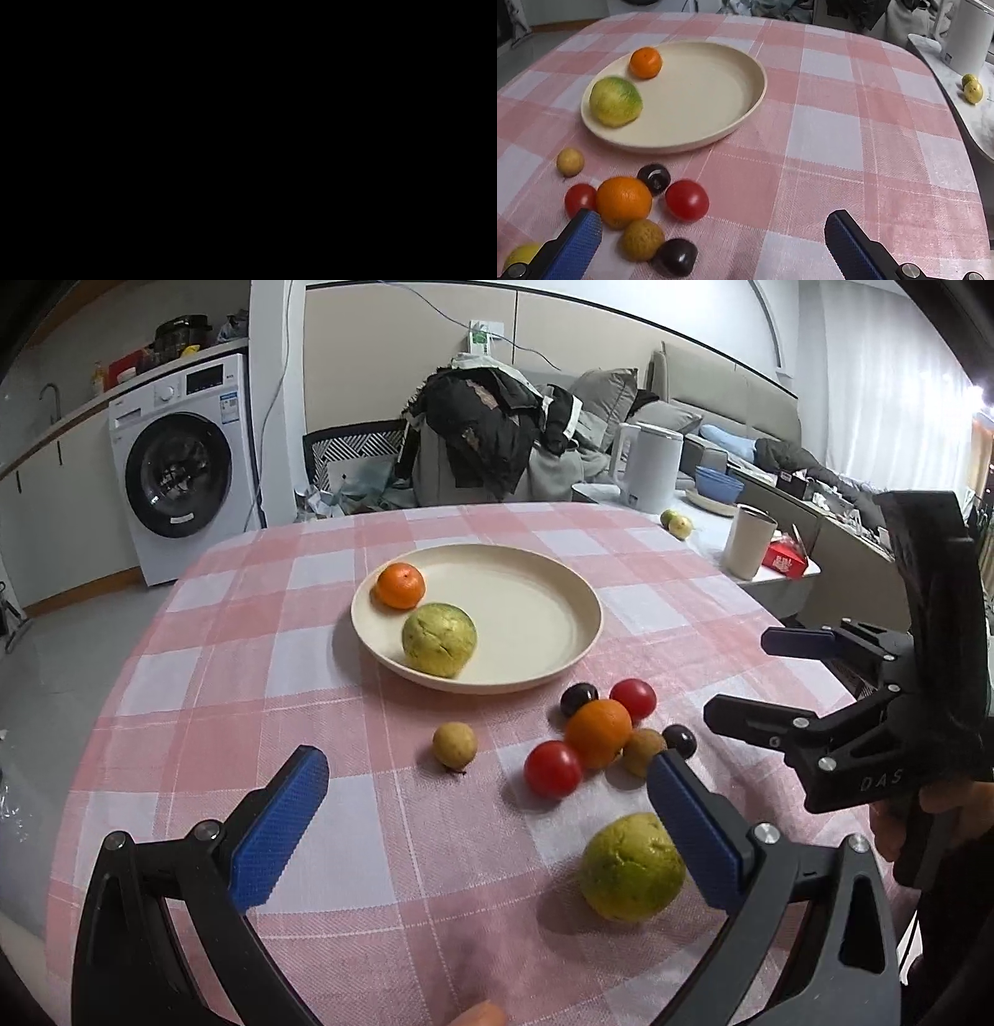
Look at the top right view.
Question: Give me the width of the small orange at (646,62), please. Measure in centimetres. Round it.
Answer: 5 centimetres

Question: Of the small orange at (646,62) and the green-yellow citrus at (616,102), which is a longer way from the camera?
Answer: the small orange

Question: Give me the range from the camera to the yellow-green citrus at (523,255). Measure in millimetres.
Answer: 122 millimetres

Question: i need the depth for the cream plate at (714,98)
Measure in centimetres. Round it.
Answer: 30 centimetres

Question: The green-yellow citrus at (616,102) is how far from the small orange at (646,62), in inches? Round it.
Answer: 4 inches

